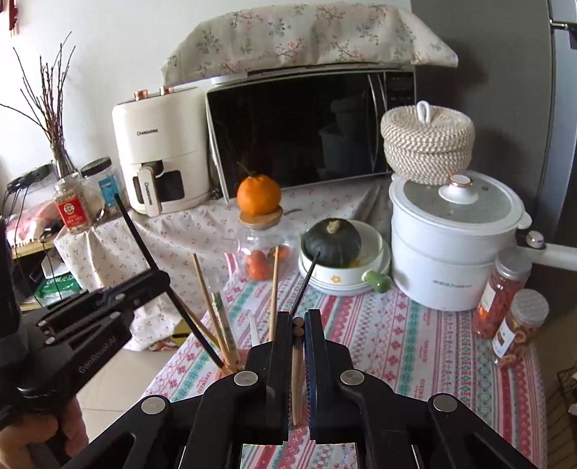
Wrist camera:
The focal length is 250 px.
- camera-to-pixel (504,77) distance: 45.8 cm
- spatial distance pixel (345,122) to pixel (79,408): 65.6 cm
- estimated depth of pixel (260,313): 52.2 cm
